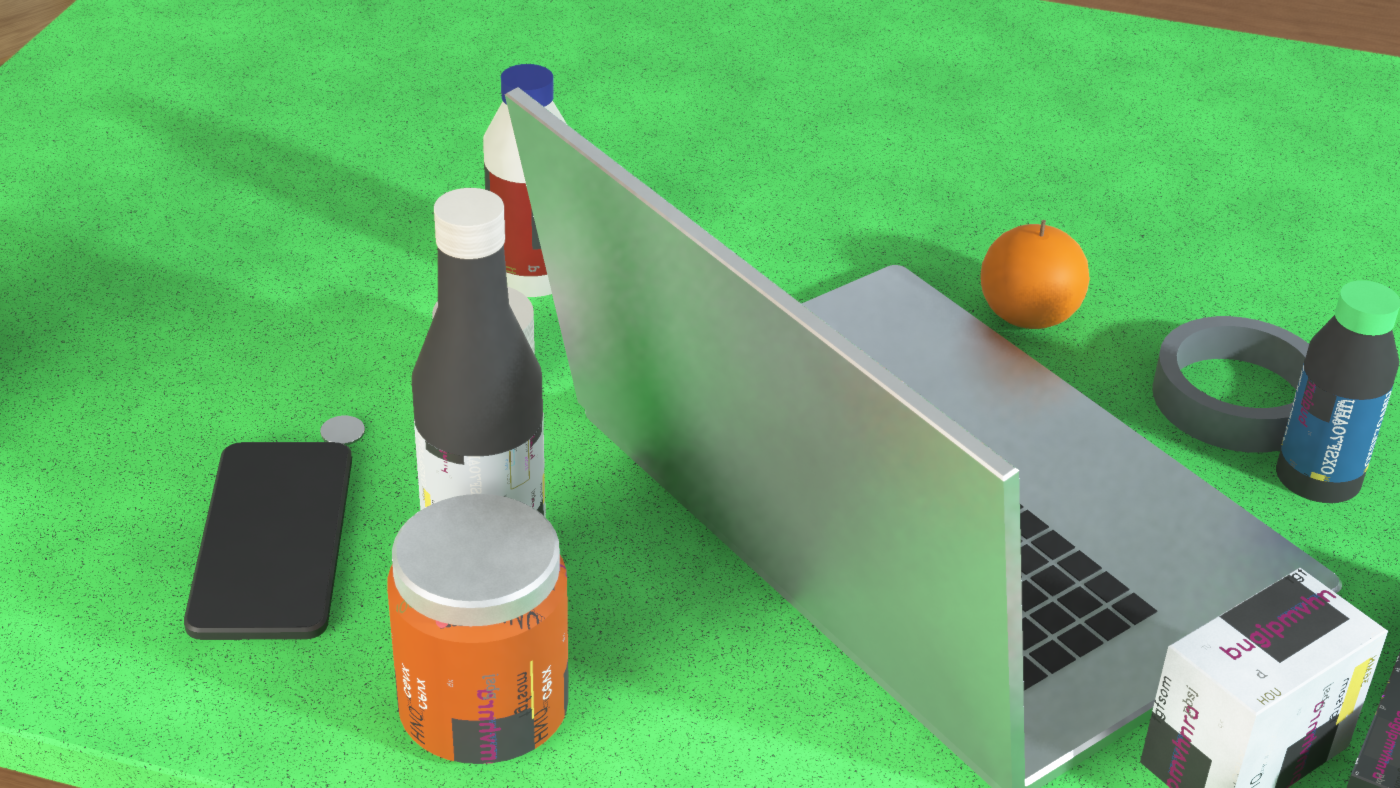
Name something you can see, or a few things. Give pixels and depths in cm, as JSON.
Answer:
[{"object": "box", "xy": [1263, 689], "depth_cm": 87.9}, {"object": "bottle", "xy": [1341, 396], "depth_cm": 105.3}]

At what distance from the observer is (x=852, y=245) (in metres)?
1.28

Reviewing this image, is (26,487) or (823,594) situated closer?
(823,594)

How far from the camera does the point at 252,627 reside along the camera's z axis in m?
0.99

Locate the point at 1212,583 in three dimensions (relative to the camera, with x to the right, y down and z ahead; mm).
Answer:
(259, 96, 1027)

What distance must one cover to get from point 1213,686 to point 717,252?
0.29 metres

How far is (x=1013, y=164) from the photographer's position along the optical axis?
1.36m

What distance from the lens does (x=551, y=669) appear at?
915 millimetres

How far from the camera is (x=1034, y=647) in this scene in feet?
3.24

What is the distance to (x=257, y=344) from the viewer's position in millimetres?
1177

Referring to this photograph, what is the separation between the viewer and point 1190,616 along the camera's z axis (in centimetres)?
100.8

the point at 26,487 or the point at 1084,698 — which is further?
the point at 26,487

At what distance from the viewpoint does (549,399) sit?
1.15m

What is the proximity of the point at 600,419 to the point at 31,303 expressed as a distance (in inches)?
14.08

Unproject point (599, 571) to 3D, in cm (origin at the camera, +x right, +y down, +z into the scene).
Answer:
(-5.1, 9.1, 103.7)

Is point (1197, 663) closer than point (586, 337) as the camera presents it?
Yes

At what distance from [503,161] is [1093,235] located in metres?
0.39

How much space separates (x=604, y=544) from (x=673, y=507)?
0.05 meters
